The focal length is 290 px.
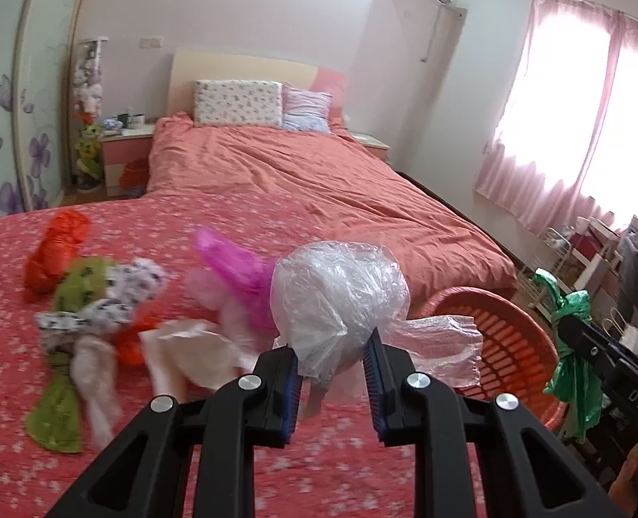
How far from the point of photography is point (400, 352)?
0.302 feet

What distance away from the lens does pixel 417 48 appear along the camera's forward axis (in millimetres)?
2399

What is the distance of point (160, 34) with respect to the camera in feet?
4.809

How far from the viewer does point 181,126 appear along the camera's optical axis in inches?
65.44

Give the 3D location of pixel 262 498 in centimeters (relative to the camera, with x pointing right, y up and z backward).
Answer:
(-4.3, -17.0, -15.4)

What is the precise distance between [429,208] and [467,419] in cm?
151.0

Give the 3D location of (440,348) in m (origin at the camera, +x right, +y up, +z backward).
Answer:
(0.051, -0.039, -0.114)

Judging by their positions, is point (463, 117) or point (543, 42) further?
point (463, 117)

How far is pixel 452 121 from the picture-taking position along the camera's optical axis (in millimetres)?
2623

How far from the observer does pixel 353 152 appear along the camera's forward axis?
1.971 meters

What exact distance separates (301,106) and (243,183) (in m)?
1.431

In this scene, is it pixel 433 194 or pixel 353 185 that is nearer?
pixel 353 185

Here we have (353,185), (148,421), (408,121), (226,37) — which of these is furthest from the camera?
(408,121)

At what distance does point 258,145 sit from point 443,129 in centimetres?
212.3

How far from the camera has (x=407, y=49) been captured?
2371mm

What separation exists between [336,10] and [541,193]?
2.353 metres

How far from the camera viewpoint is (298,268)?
11.0 centimetres
